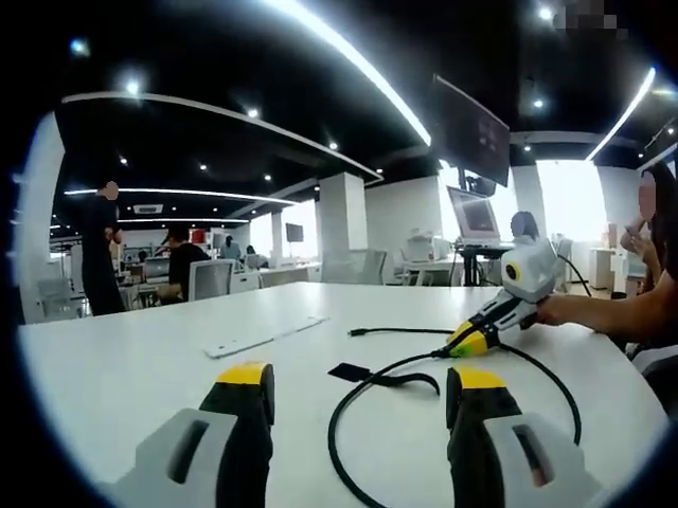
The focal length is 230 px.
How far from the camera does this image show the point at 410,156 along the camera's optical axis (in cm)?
392.3

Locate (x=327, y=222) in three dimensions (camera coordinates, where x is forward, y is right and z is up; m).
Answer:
(4.265, -0.546, 0.746)

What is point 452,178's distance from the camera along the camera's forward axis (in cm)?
424.8

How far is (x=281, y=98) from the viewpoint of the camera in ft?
6.862

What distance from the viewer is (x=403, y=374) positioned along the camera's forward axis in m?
0.241

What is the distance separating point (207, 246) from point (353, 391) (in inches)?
294.31

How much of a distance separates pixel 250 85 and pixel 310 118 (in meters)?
1.055

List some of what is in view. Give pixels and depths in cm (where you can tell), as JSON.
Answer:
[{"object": "white desk", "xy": [138, 360]}, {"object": "Velcro strap", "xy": [385, 380], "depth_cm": 22.8}, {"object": "charging cable", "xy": [341, 404]}]

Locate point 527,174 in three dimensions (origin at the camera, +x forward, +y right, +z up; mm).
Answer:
(3444, 3616, 1850)

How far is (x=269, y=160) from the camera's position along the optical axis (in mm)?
3630

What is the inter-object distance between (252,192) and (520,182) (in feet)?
20.338

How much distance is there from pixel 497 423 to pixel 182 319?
67.3 cm

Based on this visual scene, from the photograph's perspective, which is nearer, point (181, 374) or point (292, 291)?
point (181, 374)

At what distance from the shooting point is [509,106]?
1983 mm

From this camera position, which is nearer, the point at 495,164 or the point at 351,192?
the point at 495,164

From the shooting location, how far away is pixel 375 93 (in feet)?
7.263

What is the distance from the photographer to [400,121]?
111.41 inches

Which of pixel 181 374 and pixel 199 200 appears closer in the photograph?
pixel 181 374
